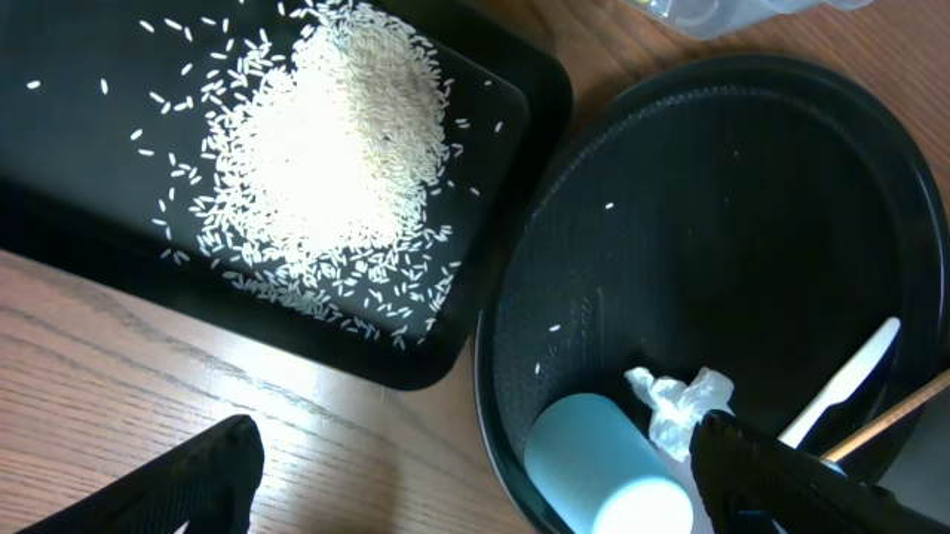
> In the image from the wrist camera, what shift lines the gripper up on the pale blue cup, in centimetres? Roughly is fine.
right: 6cm; down: 14cm
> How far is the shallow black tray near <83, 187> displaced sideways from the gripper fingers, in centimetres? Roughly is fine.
left: 19cm
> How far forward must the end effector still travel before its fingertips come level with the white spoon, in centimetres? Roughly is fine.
approximately 22cm
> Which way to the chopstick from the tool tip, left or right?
right
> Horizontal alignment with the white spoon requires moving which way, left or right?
right
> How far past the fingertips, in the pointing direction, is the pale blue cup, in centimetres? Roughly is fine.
approximately 11cm
